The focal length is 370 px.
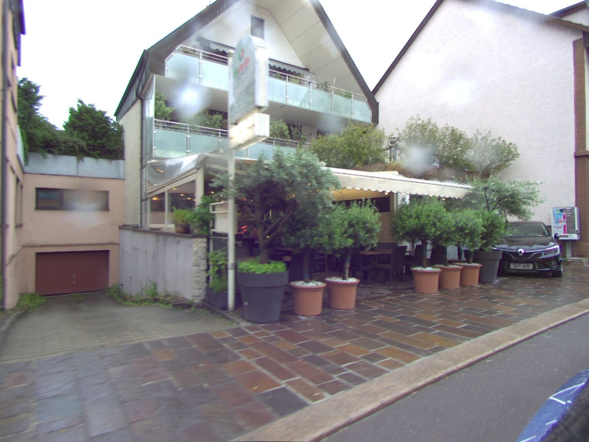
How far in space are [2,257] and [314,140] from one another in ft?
34.2

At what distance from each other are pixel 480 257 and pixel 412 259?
1.50 m

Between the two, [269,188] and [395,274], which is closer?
[269,188]

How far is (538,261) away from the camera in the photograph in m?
9.61

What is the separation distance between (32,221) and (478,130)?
2071 cm

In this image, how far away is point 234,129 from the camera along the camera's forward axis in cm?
555

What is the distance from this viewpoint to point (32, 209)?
17131mm

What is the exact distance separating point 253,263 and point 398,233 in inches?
136

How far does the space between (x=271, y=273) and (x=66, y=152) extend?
14589 mm

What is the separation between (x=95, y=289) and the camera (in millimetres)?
18982

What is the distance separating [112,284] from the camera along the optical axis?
755 inches

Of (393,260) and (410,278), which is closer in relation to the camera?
(393,260)

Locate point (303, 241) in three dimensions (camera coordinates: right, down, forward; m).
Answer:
(0.12, 0.28, 5.34)

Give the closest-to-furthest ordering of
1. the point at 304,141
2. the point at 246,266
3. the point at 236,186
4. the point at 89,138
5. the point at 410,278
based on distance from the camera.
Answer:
the point at 246,266 → the point at 236,186 → the point at 410,278 → the point at 304,141 → the point at 89,138

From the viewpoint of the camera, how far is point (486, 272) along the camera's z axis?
8.77 m

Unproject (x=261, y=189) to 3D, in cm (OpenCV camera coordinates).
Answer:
(-53, -47, 565)

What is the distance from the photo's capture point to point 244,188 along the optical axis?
574cm

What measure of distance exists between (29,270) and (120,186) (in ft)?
19.3

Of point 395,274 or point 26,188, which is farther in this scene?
point 26,188

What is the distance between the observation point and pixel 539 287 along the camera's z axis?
8.01 meters

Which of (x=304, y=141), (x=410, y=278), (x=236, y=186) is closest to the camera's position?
(x=236, y=186)

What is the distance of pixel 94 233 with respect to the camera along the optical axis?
18765 millimetres

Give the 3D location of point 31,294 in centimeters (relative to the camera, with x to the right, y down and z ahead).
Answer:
(-1279, 346, 1694)
